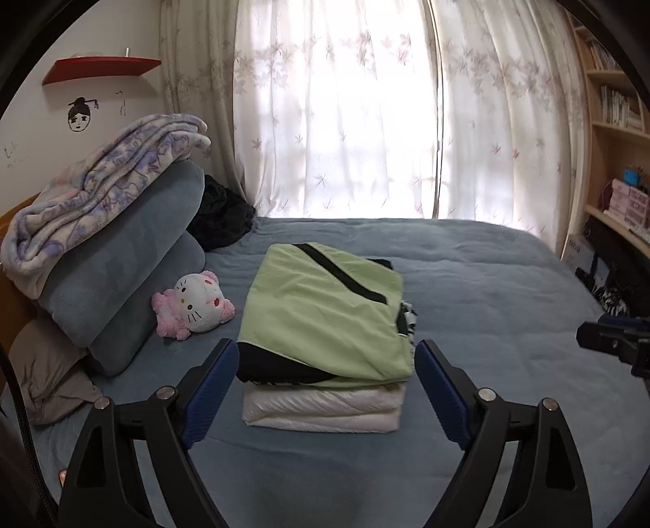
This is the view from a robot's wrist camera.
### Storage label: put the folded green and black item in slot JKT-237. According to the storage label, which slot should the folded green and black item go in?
It should go in slot JKT-237.

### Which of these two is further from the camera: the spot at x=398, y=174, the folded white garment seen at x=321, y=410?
the spot at x=398, y=174

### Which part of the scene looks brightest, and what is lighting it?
The curtained window at the back is brightest, lit by daylight coming through the curtains.

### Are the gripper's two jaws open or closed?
The gripper is open, with a wide gap between its two jaws.

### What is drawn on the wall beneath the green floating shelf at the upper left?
The floating shelf is red, not green, and beneath it is a black drawing of a face with dark hair.

